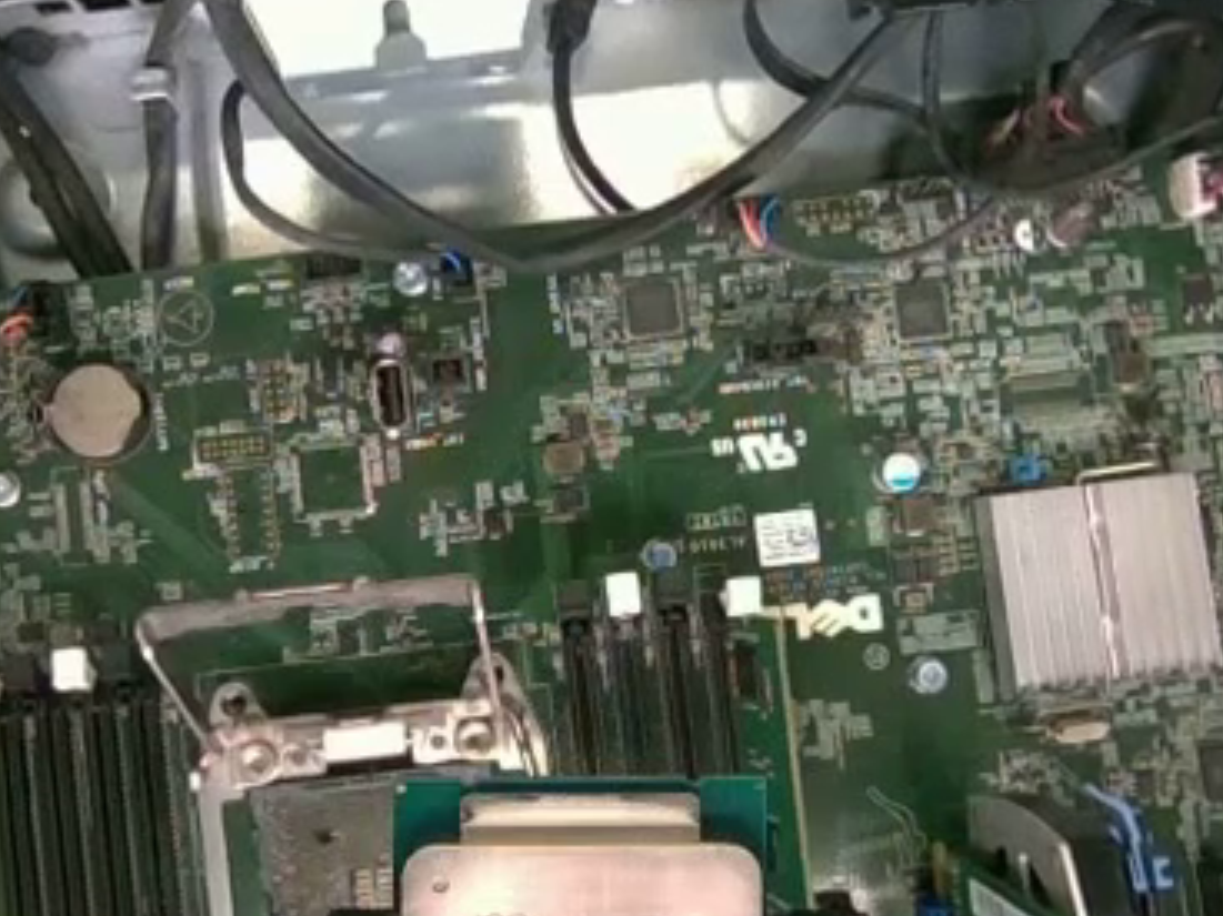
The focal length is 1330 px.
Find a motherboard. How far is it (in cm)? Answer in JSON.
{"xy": [948, 547], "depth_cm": 28.4}
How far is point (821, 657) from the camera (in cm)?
28.4
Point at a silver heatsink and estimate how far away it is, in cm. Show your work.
Position in the image: (1101, 591)
Edge pixels: (992, 596), (1207, 570)
Span in the image = √((1207 - 992)² + (596 - 570)²) = 217 px
Real span ≈ 4.5 cm
Distance from the camera = focal length × real span / span in the image = 1330 × 4.5 / 217 = 27.6 cm
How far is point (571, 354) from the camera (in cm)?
28.9
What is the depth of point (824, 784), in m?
0.282
